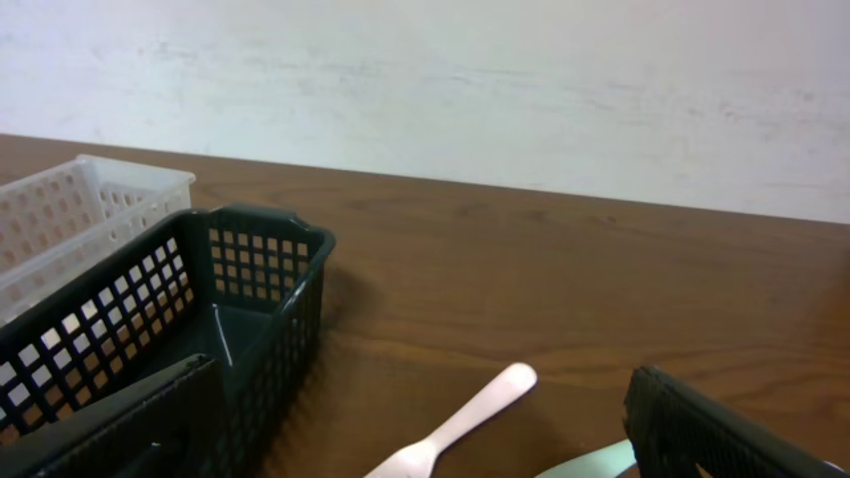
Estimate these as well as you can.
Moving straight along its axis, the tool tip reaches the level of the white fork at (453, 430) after 0.126 m.
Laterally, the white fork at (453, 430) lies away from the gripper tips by 0.020 m to the right.
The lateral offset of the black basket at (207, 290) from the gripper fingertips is 0.174 m to the left.
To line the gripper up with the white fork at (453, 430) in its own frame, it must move 0.155 m down.
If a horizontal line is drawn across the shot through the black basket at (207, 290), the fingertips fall below it.
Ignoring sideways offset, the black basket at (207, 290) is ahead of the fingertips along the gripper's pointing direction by 0.225 m.
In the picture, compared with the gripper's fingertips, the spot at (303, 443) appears lower.
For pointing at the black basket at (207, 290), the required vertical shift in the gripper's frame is down.
